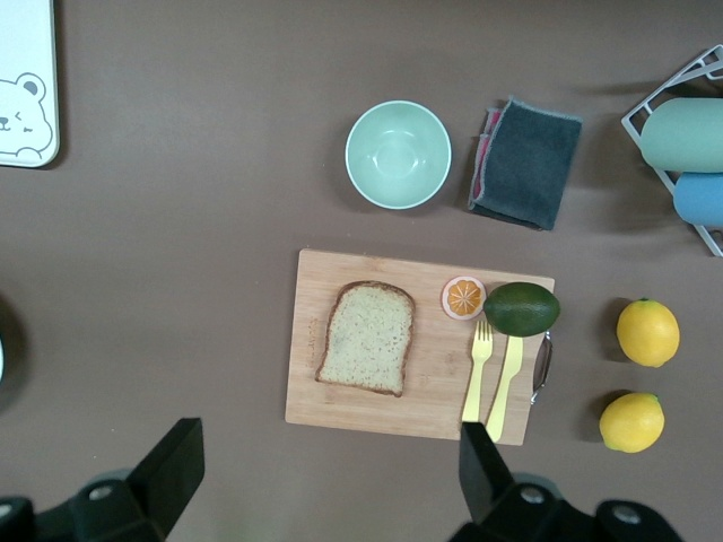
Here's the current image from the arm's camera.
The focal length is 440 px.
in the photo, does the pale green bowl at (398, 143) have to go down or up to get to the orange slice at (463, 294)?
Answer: down
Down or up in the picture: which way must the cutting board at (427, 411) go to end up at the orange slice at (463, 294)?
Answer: up
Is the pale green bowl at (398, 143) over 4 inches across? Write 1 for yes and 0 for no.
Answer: 1
